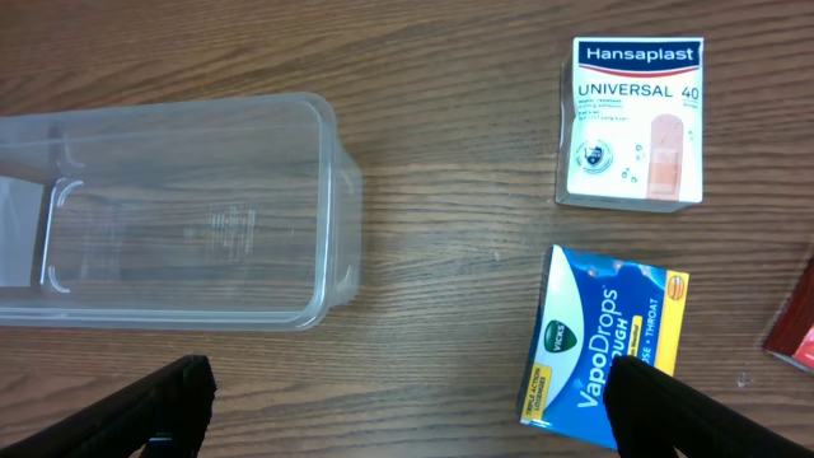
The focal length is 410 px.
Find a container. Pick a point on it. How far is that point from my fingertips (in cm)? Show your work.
Where the fingertips would meet: pixel (402, 378), depth: about 9.5 cm
Container: pixel (182, 204), depth: about 35.2 cm
Forward = object depth - fingertip depth = 35.2 - 9.5 = 25.7 cm
Right of the fingertips: about -18.9 cm
Down from the fingertips: about -5.5 cm
Distance = sqrt(forward^2 + right^2 + down^2) = sqrt(25.7^2 + (-18.9)^2 + (-5.5)^2) = 32.4 cm
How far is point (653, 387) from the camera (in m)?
0.076
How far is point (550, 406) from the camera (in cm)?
24.8
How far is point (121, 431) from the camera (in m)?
0.067
